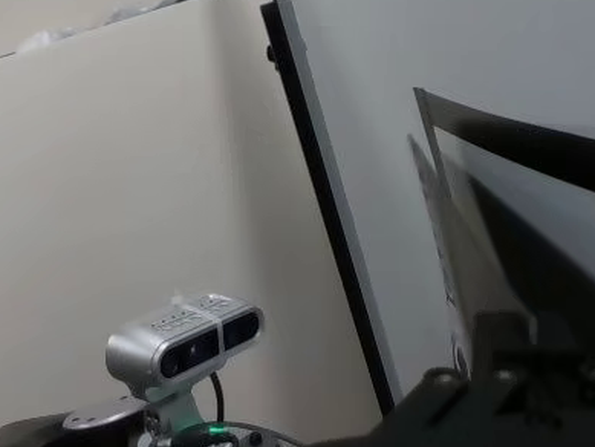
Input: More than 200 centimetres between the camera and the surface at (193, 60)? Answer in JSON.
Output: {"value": false}
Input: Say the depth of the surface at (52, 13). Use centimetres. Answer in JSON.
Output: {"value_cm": 120.0}
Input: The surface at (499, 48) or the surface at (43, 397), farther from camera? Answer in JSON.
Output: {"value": "surface at (43, 397)"}
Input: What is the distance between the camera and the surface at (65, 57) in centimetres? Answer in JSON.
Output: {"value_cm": 109.9}
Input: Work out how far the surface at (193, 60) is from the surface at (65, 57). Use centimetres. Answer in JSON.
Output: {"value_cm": 15.4}
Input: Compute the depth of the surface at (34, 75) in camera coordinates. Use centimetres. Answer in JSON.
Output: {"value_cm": 110.4}
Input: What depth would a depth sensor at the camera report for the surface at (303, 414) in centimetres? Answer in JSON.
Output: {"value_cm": 118.8}
